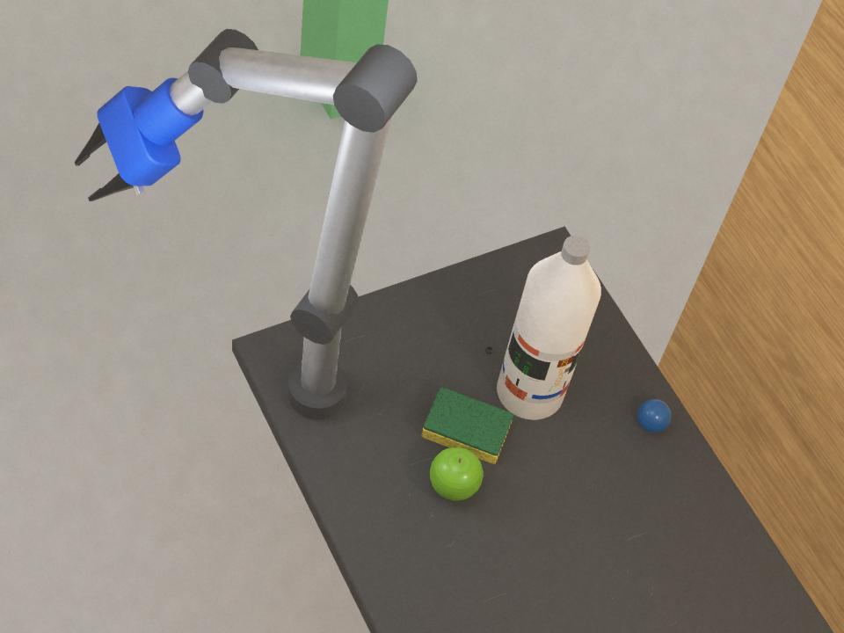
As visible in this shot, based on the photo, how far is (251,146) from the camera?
122.86 inches

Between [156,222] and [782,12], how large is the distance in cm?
162.1

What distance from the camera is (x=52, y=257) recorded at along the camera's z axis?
290.4 cm

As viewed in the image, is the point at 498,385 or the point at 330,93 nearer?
the point at 330,93

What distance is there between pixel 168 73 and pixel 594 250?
101.8 centimetres

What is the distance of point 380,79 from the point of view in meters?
1.328

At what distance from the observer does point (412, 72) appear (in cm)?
135.5

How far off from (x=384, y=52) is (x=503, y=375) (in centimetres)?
60.0

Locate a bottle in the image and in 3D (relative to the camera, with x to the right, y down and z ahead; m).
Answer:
[549,331], at (0.148, 0.018, 1.694)

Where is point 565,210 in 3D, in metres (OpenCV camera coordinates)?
(0.308, -0.227, 3.113)

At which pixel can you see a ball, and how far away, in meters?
[654, 416], 1.834 meters

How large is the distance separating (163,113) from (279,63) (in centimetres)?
21.6

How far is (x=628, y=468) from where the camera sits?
1.832 metres

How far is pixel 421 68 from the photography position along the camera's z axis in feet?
10.840

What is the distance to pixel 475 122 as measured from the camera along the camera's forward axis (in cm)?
322.8

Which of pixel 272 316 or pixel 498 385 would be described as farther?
pixel 272 316

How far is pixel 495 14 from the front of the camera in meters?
3.427

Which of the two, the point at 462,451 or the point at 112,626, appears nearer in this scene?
the point at 462,451

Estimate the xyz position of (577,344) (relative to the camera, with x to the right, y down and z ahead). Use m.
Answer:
(0.184, 0.033, 1.728)
